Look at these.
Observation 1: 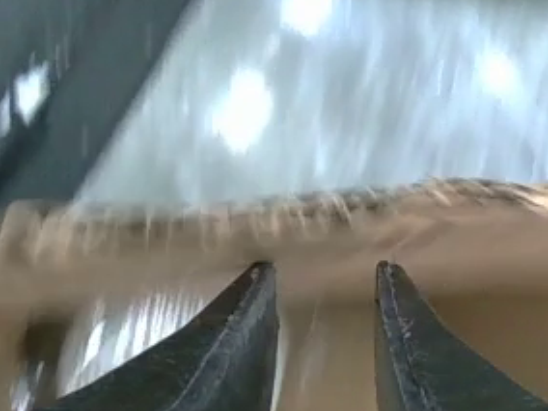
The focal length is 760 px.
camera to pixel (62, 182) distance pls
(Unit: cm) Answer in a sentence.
The picture puts pixel (62, 182) at a depth of 36.9 cm.
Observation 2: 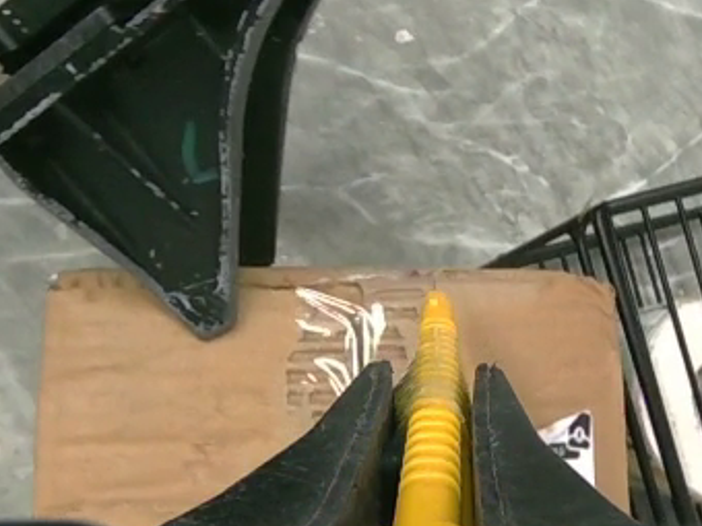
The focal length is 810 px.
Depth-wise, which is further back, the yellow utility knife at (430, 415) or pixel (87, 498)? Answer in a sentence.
In this photo, of the yellow utility knife at (430, 415) and pixel (87, 498), the more distant one is pixel (87, 498).
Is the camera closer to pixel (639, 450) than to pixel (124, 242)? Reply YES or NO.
NO
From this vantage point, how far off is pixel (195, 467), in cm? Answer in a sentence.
Relative to the camera, pixel (195, 467) sits at a depth of 24.7 cm.
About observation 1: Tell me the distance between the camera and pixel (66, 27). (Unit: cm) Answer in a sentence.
Pixel (66, 27) lies at roughly 36.1 cm from the camera.
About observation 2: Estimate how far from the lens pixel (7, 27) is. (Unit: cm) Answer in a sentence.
The camera is separated from pixel (7, 27) by 21.4 cm.
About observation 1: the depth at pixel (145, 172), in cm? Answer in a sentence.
Along the camera's viewing axis, pixel (145, 172) is 37.9 cm out.
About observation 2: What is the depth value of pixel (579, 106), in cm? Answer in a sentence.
The z-distance from the camera to pixel (579, 106) is 49.0 cm.
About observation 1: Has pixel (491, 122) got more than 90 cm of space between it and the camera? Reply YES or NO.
NO
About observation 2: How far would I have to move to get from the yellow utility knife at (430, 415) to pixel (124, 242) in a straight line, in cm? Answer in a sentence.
Taking depth into account, the yellow utility knife at (430, 415) and pixel (124, 242) are 13.9 cm apart.
